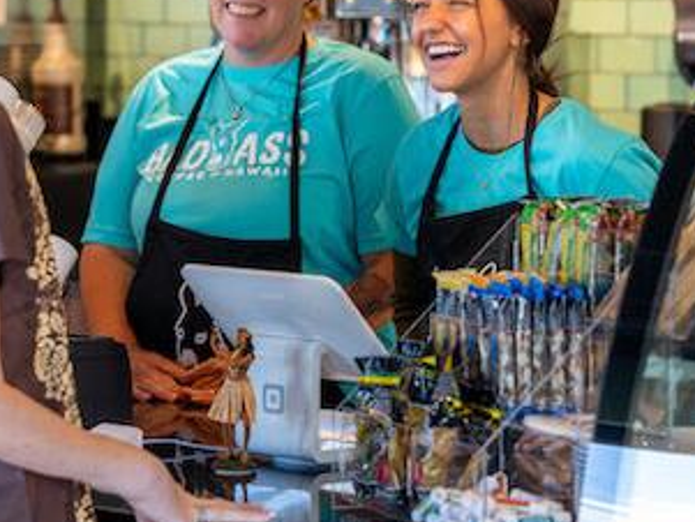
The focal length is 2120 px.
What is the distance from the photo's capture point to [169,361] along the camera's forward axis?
3.48 meters

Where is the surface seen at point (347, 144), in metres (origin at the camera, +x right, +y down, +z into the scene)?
(0.00, -0.21, 3.86)

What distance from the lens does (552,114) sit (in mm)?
3535

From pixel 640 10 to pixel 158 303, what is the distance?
11.0 ft

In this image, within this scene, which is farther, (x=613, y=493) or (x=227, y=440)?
(x=227, y=440)

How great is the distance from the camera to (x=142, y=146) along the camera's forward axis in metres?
3.92

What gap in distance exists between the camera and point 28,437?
2.19m

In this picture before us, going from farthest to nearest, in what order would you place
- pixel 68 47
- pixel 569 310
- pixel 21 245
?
pixel 68 47
pixel 569 310
pixel 21 245

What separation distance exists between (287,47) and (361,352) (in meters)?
1.18

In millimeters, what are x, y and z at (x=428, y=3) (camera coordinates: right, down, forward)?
(134, -428, 3532)

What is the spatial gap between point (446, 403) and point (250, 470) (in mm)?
304

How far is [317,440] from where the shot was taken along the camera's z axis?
2.86m

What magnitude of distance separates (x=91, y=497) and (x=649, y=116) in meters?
3.94

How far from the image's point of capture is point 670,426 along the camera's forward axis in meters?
2.36

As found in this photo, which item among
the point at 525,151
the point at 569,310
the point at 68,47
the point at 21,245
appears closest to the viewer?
the point at 21,245

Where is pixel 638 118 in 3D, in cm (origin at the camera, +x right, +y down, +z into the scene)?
(92, -45, 677)

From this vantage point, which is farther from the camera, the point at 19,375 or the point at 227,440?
the point at 227,440

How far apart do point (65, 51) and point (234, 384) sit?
469 cm

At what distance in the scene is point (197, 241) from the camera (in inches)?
150

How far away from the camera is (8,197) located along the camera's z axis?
7.12 ft

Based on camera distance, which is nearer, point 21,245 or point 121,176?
point 21,245

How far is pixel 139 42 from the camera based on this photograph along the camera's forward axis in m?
7.59

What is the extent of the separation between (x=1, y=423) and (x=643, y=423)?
2.28 ft
